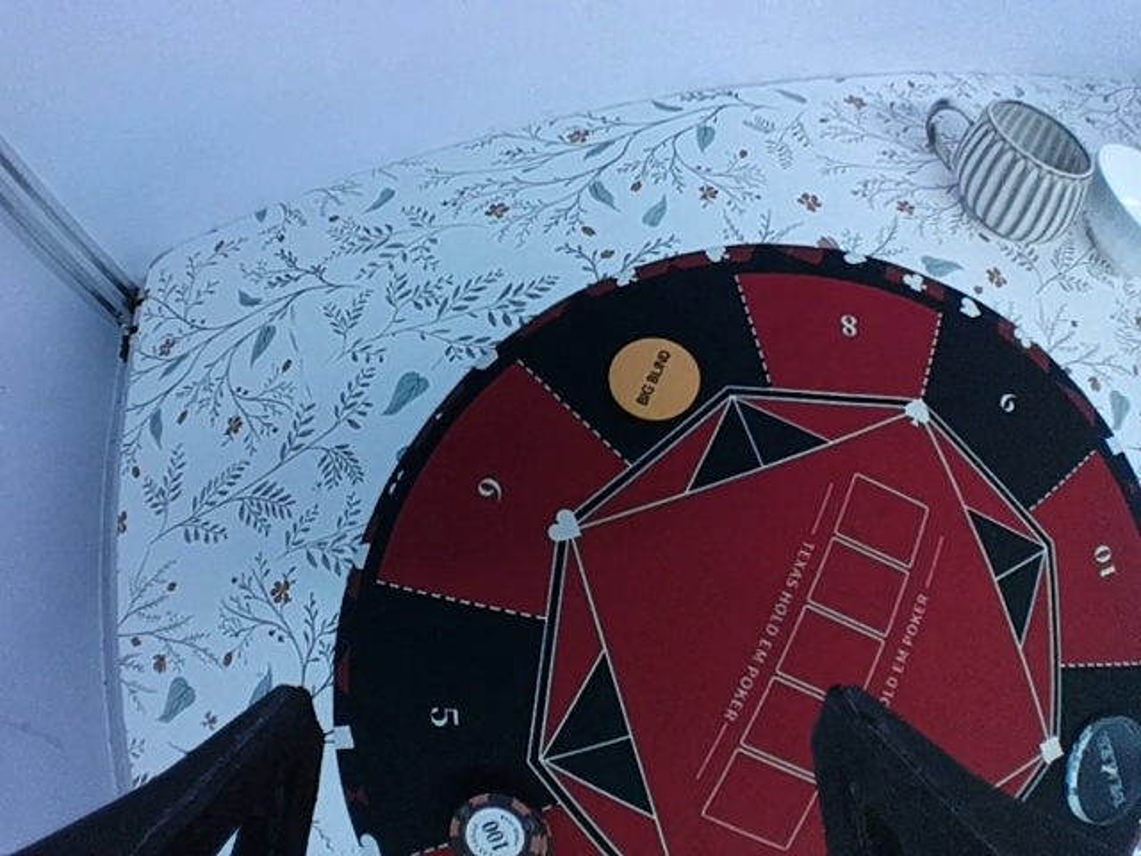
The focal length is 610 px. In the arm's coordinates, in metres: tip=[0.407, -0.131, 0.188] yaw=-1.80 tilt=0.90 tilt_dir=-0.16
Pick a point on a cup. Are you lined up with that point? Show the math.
Cup: pixel (1020, 164)
Where the gripper would land if it went straight down: (602, 707)
Offset right in the image ≈ 0.281 m
Offset up in the image ≈ 0.276 m
Image right, in the arm's axes = (cos(yaw), sin(yaw)) = (cos(-1.80), sin(-1.80)) = (-0.227, -0.974)
Image up, in the arm's axes = (-sin(yaw), cos(yaw)) = (0.974, -0.227)
Move = offset right * image right + offset up * image up = 0.281 * (-0.227, -0.974) + 0.276 * (0.974, -0.227) = (0.205, -0.336) m
Goal = tip + move = (0.407, -0.131) + (0.205, -0.336) = (0.612, -0.467) m
Distance to move = sqrt(0.205^2 + (-0.336)^2) = 0.394 m
Lined up (within 0.02 m)? 0.394 >= 0.02, so no
